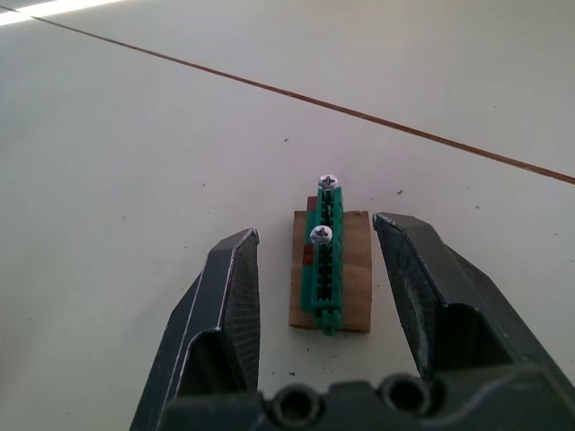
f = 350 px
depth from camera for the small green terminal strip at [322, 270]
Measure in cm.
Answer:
Approximately 10.0 cm
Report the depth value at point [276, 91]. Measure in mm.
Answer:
Approximately 179 mm
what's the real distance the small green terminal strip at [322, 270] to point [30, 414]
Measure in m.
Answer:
Approximately 0.095 m
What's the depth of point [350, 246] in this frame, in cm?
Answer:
Approximately 10.9 cm
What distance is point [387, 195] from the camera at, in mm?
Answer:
Approximately 132 mm
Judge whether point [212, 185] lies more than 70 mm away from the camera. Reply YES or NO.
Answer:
YES
